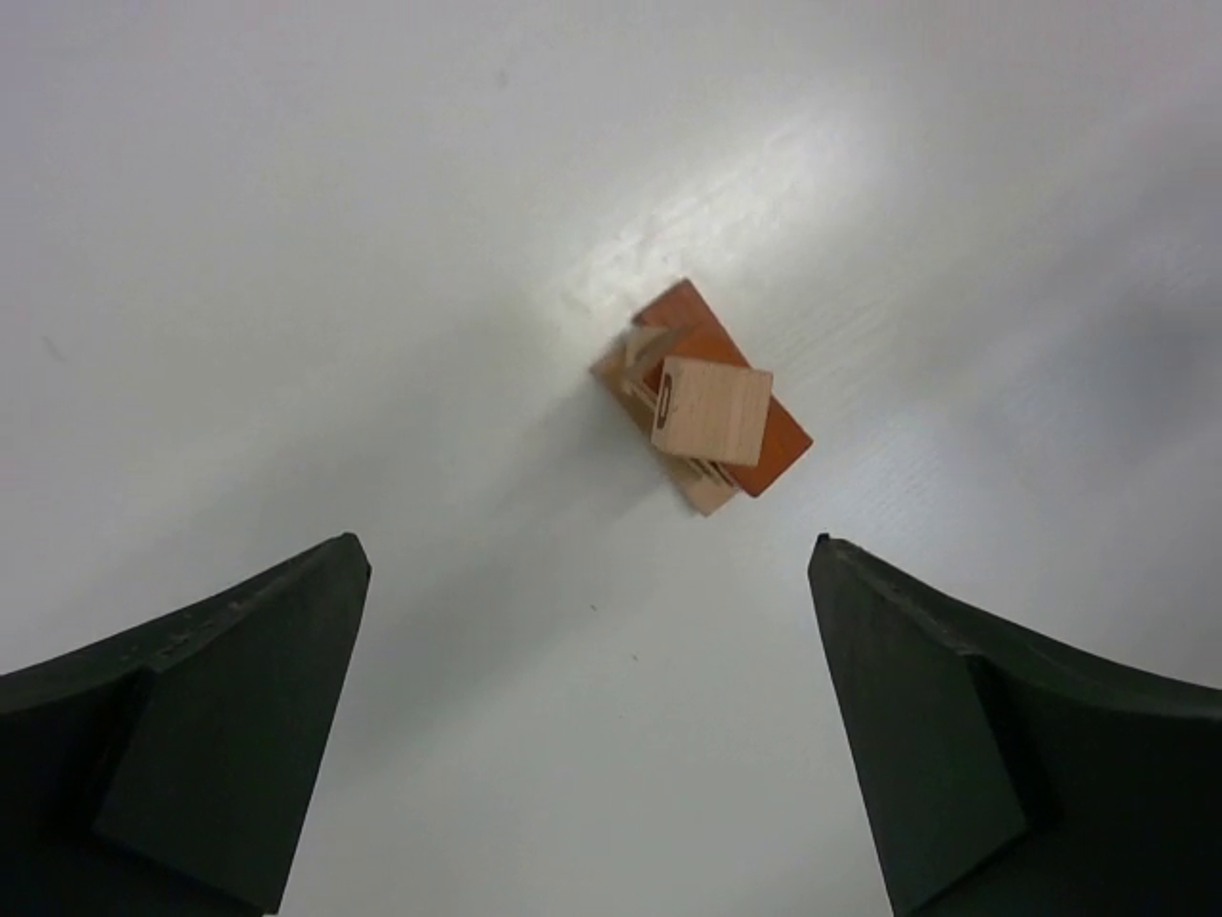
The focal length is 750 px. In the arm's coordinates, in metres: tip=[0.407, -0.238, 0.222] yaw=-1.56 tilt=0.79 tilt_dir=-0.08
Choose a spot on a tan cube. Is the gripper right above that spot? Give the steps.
Tan cube: at (711, 415)
Where the gripper would land: (559, 461)
Gap right in the image ~ 0.043 m
Gap up in the image ~ 0.025 m
Image right, in the arm's axes = (cos(yaw), sin(yaw)) = (cos(-1.56), sin(-1.56)) = (0.011, -1.000)
Image up, in the arm's axes = (-sin(yaw), cos(yaw)) = (1.000, 0.011)
Move = gap right * image right + gap up * image up = 0.043 * (0.011, -1.000) + 0.025 * (1.000, 0.011) = (0.025, -0.043) m
Goal = tip + move = (0.407, -0.238) + (0.025, -0.043) = (0.432, -0.281) m
Distance to move = sqrt(0.025**2 + (-0.043)**2) = 0.050 m
Lined up (within 0.02 m)? 0.050 >= 0.02, so no
